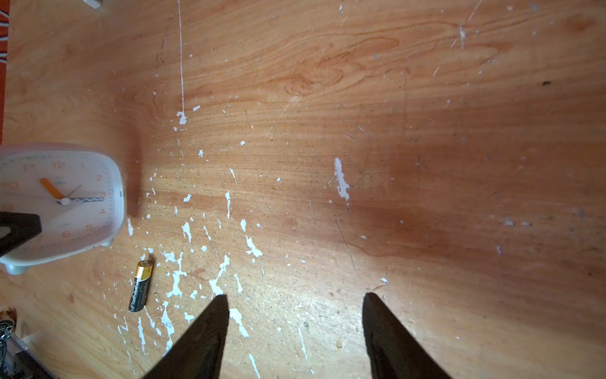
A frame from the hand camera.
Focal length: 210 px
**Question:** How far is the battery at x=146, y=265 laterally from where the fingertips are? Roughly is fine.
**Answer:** 16 cm left.

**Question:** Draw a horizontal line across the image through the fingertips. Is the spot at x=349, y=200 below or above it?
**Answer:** Above.

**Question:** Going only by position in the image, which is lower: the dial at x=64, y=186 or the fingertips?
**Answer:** The fingertips.

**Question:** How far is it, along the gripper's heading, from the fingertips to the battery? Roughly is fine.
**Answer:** 11 cm.

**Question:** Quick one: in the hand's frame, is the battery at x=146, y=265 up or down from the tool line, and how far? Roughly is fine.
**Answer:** 9 cm down.

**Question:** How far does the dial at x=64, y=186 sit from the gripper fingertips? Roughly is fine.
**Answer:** 25 cm.

